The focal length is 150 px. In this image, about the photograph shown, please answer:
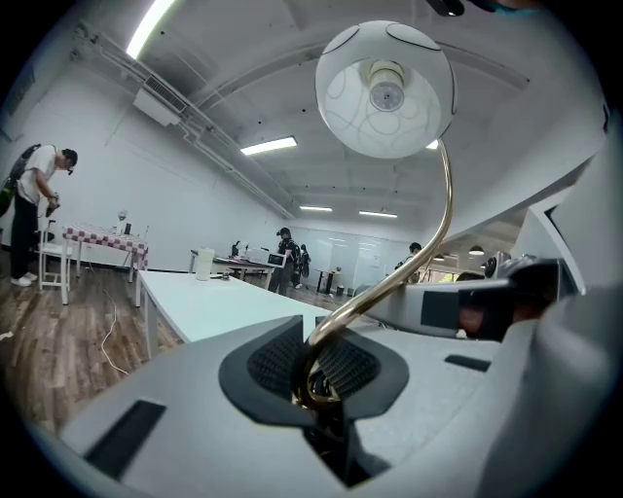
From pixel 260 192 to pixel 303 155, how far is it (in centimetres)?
157.0

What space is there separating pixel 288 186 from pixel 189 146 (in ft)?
11.589

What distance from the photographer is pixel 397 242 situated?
494.7cm

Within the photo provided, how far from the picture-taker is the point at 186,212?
252.3 cm

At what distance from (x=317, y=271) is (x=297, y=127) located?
452.1 cm

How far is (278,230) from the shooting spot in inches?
234.81

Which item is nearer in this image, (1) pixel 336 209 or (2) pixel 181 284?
(2) pixel 181 284

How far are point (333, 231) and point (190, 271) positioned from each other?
4.773 m

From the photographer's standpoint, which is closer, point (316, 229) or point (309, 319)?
point (309, 319)

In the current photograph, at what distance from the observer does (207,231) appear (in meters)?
3.097

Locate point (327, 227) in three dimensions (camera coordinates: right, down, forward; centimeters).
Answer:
(61.2, -81.2, 576.0)

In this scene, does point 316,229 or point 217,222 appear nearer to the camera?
point 217,222

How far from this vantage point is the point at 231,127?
2503 millimetres

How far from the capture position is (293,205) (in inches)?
242.02

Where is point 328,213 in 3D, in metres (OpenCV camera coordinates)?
(0.667, -1.390, 5.860)

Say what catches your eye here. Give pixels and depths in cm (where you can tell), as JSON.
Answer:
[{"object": "gold stem", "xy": [431, 245]}, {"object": "shade", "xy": [384, 89]}, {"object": "long white table", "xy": [214, 302], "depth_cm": 49.0}]

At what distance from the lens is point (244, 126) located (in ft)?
8.240

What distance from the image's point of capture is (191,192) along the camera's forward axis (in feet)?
8.265
